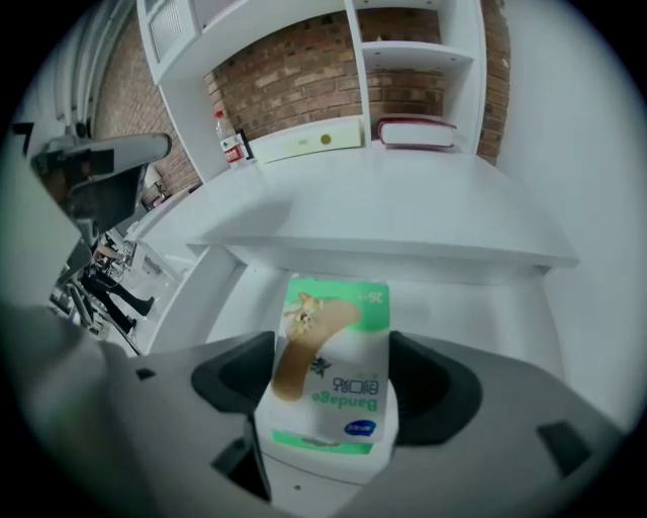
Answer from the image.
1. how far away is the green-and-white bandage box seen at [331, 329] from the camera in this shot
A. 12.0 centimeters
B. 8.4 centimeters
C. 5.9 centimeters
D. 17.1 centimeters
B
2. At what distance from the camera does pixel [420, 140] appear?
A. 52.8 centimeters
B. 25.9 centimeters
B
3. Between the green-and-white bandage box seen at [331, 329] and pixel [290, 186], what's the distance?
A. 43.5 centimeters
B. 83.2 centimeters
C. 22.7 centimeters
C
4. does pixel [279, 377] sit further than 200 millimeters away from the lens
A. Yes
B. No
B
